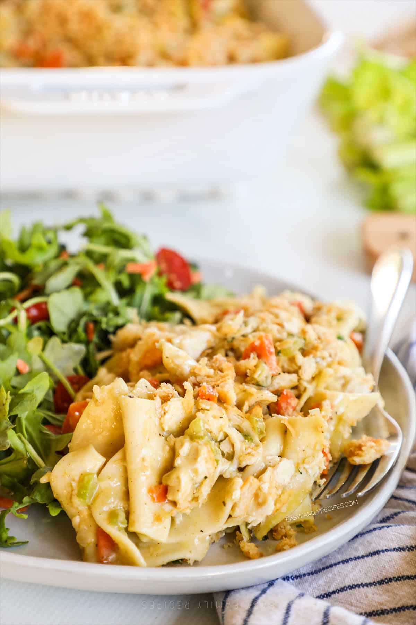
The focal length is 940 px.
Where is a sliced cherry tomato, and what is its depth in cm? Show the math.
Pixel: (174, 268)
Edge pixels: (161, 248), (187, 288)
Apparent span = sqrt((187 - 161)**2 + (288 - 248)**2) = 48 px
True span ~ 2.4 cm
Distance from the camera = focal length * true span / apparent span = 940 * 2.4 / 48 = 47.0 cm
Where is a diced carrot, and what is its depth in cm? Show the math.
Pixel: (105, 547)
Edge pixels: (100, 527), (109, 564)
Apparent span = sqrt((109 - 100)**2 + (564 - 527)**2) = 38 px
True span ~ 1.3 cm
Distance from the camera = focal length * true span / apparent span = 940 * 1.3 / 38 = 32.2 cm
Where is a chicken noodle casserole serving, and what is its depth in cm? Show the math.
Pixel: (213, 428)
Edge pixels: (70, 518), (362, 328)
Apparent span = sqrt((362 - 70)**2 + (518 - 328)**2) = 348 px
True span ~ 12.6 cm
Distance from the camera = focal length * true span / apparent span = 940 * 12.6 / 348 = 34.0 cm
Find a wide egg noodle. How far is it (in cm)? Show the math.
Pixel: (146, 466)
Edge pixels: (138, 397), (151, 537)
Apparent span = sqrt((151 - 138)**2 + (537 - 397)**2) = 141 px
True span ~ 4.9 cm
Distance from the camera = focal length * true span / apparent span = 940 * 4.9 / 141 = 32.7 cm
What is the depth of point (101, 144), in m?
0.509
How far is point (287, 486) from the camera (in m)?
0.336
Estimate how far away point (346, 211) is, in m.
0.609
